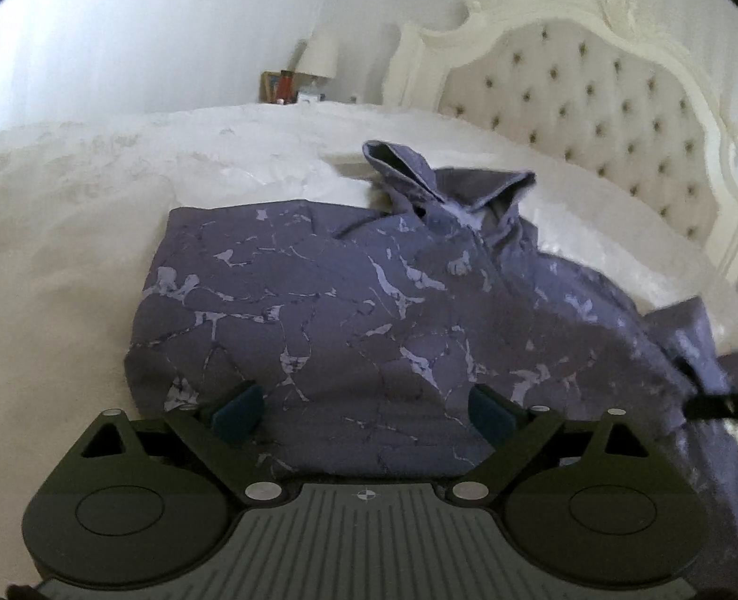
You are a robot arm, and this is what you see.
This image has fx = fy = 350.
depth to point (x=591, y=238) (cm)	56
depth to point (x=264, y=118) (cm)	60
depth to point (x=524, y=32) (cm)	94
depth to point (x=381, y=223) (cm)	30
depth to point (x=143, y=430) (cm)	8
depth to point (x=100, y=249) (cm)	17
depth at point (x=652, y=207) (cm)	95
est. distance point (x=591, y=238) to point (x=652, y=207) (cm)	78
